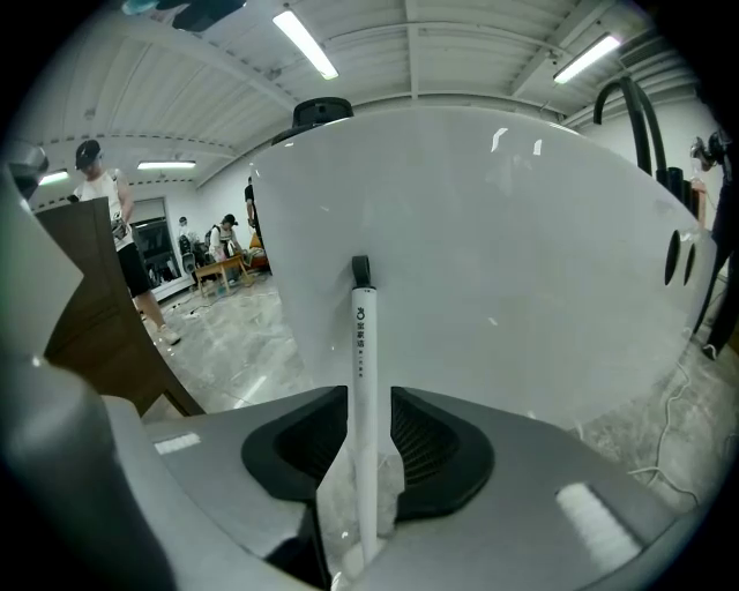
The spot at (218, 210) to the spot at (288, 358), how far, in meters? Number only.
4.701
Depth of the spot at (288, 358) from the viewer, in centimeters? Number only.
69.7
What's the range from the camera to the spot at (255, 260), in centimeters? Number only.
289.0
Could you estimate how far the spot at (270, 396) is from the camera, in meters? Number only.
0.518
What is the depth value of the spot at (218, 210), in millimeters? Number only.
3123
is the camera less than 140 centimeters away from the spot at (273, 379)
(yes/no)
yes
